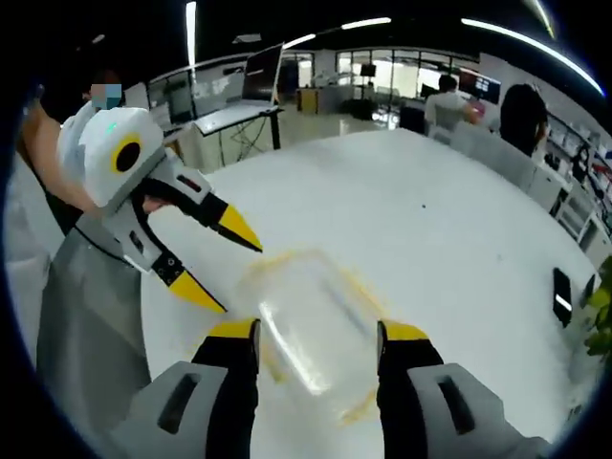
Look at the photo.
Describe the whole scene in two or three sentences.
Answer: Two grippers with yellow-tipped jaws are held over a white table, where a clear, see-through item with yellowish edges lies. A dark phone-like object rests near the right side of the table. In the background, people sit at desks in a bright room with windows and ceiling lights.
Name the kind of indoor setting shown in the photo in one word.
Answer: Office
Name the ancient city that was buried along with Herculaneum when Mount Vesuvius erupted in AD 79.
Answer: The city was Pompeii.
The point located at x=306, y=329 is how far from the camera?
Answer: Roughly 22.6 cm.
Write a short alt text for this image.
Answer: Two yellow-tipped grippers over a white table
